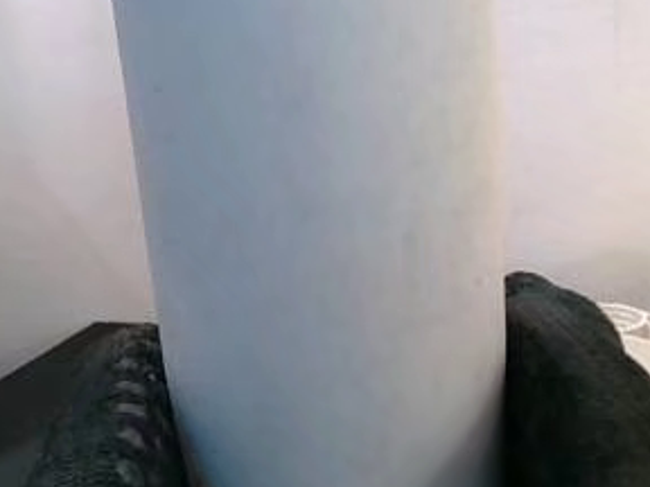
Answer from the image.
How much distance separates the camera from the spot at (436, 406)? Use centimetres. approx. 7.3 cm
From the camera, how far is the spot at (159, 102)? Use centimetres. approx. 7.1 cm
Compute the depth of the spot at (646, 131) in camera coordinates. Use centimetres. approx. 57.3 cm
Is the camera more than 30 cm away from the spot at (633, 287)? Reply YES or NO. YES
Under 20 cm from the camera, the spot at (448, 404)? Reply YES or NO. YES
